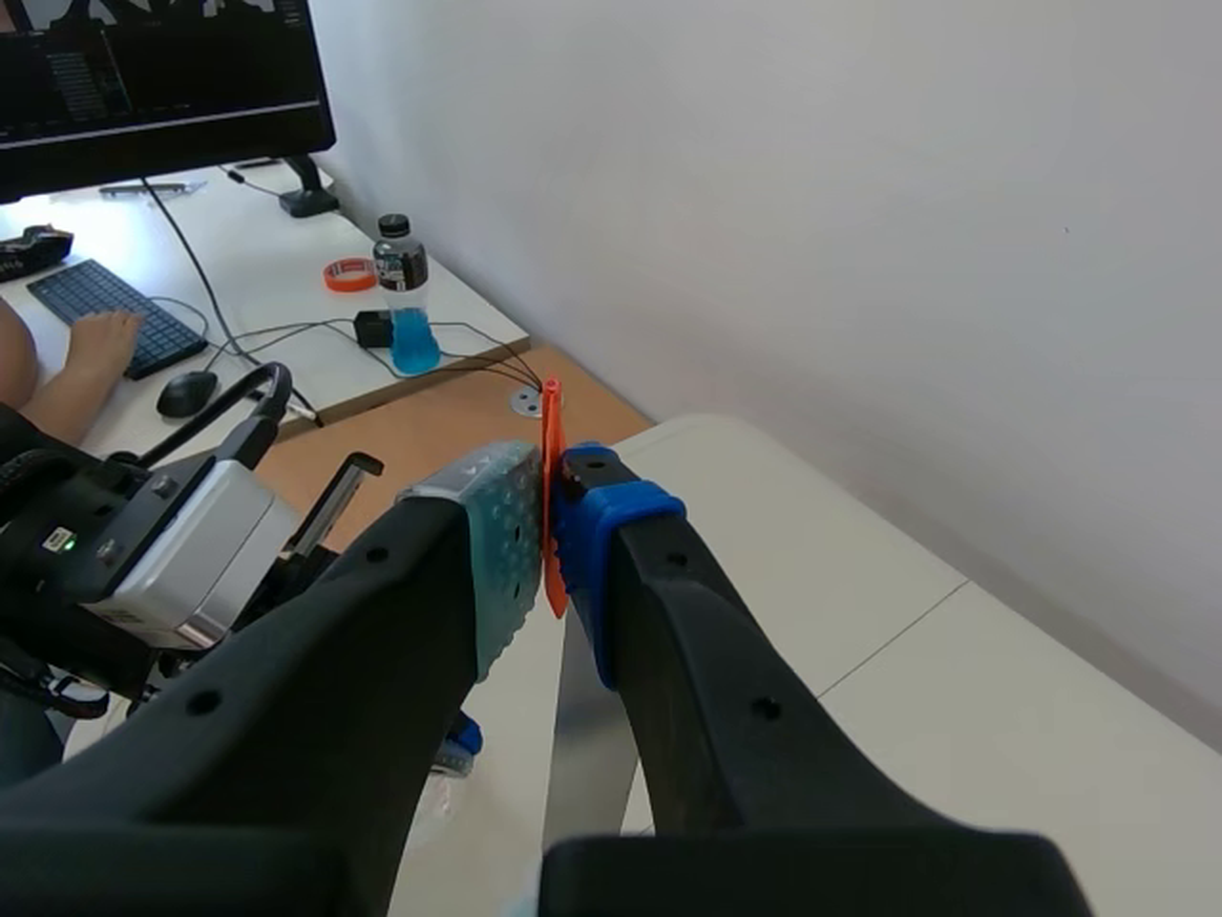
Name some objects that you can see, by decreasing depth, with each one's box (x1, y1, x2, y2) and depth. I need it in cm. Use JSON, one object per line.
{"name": "black keyboard", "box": [29, 260, 208, 380], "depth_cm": 123.6}
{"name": "black power adapter", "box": [353, 309, 391, 350], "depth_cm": 112.1}
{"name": "black computer monitor", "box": [0, 0, 334, 201], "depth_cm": 111.1}
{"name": "black computer mouse", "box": [157, 371, 218, 418], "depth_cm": 100.4}
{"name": "bottle with blue liquid", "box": [374, 214, 441, 374], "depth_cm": 98.0}

